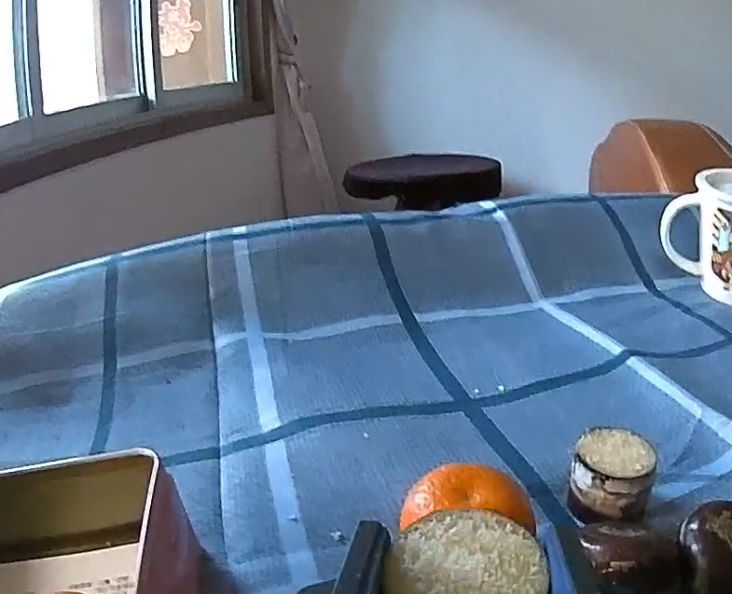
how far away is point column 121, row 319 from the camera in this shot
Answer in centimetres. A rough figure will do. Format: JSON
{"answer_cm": 38}
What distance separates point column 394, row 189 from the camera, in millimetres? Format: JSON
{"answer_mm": 2117}
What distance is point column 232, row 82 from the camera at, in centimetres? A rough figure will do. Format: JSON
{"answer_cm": 220}
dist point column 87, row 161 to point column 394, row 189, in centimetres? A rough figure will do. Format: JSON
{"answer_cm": 112}
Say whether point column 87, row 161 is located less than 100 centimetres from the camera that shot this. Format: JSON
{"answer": false}
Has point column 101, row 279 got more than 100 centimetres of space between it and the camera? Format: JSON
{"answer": false}
